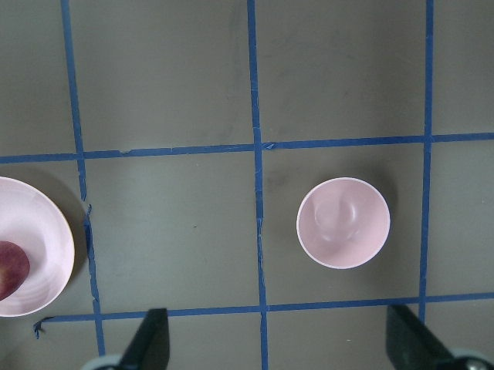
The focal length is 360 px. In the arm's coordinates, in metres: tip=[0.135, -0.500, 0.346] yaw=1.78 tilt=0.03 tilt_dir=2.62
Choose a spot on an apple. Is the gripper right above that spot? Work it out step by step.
Apple: pixel (14, 262)
Going straight down, the gripper lands at: (254, 207)
Error right in the image: about -0.317 m
Error up in the image: about -0.058 m
Image right, in the arm's axes = (cos(yaw), sin(yaw)) = (cos(1.78), sin(1.78)) = (-0.208, 0.978)
Image up, in the arm's axes = (-sin(yaw), cos(yaw)) = (-0.978, -0.208)
Move = error right * image right + error up * image up = -0.317 * (-0.208, 0.978) + (-0.058) * (-0.978, -0.208) = (0.123, -0.298) m
Goal = tip + move = (0.135, -0.500) + (0.123, -0.298) = (0.258, -0.798) m
Length of the move = sqrt(0.123^2 + (-0.298)^2) = 0.322 m
Lined up (within 0.02 m)? 0.322 >= 0.02, so no
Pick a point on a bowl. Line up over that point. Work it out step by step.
Bowl: pixel (343, 220)
Going straight down, the gripper lands at: (254, 207)
Error right in the image: about 0.127 m
Error up in the image: about -0.021 m
Image right, in the arm's axes = (cos(yaw), sin(yaw)) = (cos(1.78), sin(1.78)) = (-0.208, 0.978)
Image up, in the arm's axes = (-sin(yaw), cos(yaw)) = (-0.978, -0.208)
Move = error right * image right + error up * image up = 0.127 * (-0.208, 0.978) + (-0.021) * (-0.978, -0.208) = (-0.006, 0.129) m
Goal = tip + move = (0.135, -0.500) + (-0.006, 0.129) = (0.129, -0.371) m
Length of the move = sqrt((-0.006)^2 + 0.129^2) = 0.129 m
Lined up before moving (within 0.02 m)? 0.129 >= 0.02, so no
